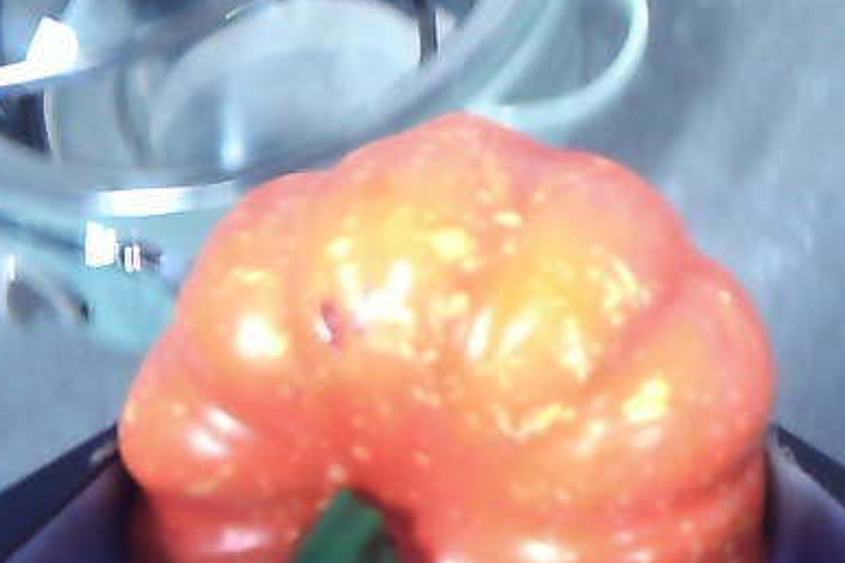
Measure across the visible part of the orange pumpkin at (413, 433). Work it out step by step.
Real span ≈ 6.5 cm
Endpoints: (124, 412), (763, 459)
Span in pixels = √((763 − 124)² + (459 − 412)²) = 641 px
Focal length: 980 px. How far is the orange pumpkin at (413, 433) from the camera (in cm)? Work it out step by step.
Distance from the camera = focal length × real span ÷ span in pixels = 980 × 6.5 ÷ 641 = 9.9 cm
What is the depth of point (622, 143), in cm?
42.1
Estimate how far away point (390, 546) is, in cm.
9.8
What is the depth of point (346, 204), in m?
0.10
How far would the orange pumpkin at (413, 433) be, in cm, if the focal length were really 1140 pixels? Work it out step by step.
Distance from the camera = focal length × real span ÷ span in pixels = 1140 × 6.5 ÷ 641 = 11.6 cm
